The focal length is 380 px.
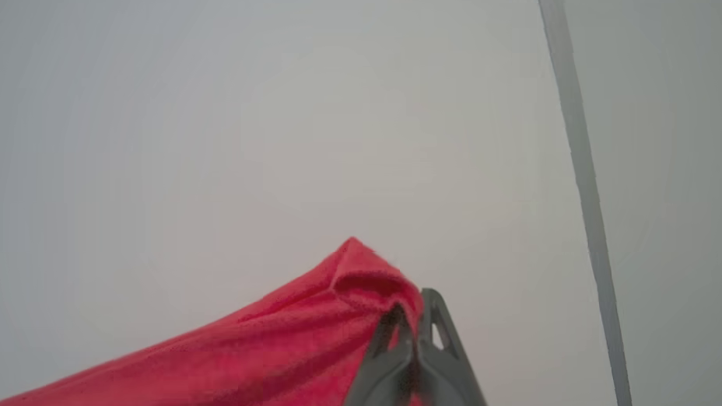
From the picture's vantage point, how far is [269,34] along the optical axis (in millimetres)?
394

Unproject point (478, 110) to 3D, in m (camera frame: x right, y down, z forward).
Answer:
(0.114, -0.089, 0.368)

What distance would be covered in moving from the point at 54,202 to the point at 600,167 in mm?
564

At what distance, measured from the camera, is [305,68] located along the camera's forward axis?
38.8cm

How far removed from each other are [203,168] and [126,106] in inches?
3.99

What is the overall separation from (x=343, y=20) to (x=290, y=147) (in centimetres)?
13.1

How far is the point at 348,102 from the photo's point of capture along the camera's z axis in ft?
1.261

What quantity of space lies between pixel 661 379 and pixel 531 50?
38.1 centimetres

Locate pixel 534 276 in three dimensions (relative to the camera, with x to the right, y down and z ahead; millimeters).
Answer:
(174, 74, 365)

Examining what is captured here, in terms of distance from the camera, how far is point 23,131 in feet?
1.441

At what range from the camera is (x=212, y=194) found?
0.407m

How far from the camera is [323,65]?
386 mm

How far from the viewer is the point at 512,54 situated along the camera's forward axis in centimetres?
36.1

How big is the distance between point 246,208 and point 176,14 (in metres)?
0.200

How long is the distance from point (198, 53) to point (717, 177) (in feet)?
1.728

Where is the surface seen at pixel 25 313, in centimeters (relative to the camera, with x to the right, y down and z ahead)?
(-36.7, 12.2, 44.5)

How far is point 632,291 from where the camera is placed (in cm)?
36.0

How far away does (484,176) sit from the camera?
36.9 cm
